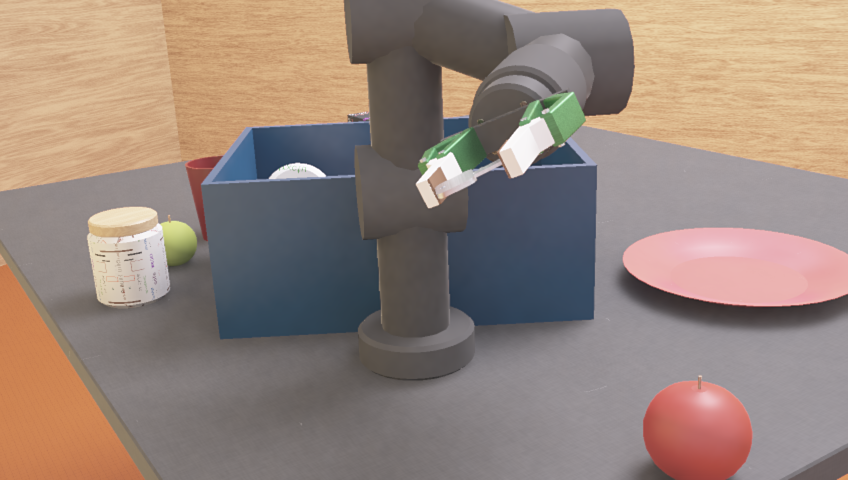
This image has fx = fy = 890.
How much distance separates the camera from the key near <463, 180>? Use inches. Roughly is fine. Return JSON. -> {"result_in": 21}
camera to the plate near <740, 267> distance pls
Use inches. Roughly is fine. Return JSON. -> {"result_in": 42}
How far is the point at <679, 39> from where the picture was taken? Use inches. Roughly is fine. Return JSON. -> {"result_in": 124}
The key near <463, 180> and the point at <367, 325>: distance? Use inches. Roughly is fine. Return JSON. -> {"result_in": 15}
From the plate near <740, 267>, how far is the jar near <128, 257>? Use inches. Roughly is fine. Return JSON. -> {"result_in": 28}
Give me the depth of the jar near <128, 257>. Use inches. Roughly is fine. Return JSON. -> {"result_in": 40}
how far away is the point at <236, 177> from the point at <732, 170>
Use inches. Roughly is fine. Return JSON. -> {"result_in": 35}
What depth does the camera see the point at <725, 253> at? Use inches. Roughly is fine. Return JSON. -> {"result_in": 44}
